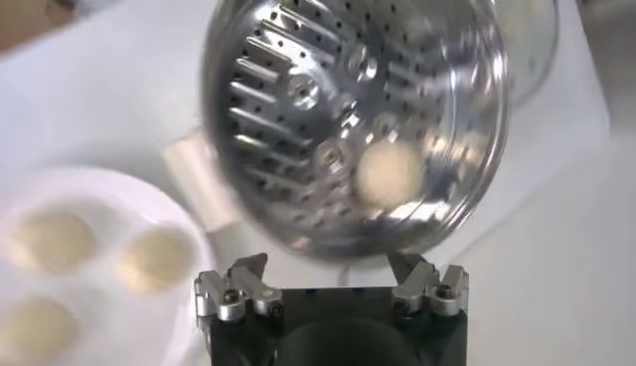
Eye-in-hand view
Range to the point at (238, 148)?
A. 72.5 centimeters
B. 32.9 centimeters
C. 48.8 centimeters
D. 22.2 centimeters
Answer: B
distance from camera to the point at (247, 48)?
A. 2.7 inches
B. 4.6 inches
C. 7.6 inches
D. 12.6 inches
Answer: D
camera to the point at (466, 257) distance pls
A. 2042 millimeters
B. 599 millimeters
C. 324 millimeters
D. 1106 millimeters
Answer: B
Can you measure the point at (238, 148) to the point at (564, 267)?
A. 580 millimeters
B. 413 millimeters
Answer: A
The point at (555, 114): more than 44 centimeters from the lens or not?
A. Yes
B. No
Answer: A
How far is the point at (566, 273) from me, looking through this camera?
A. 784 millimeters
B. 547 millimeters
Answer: B
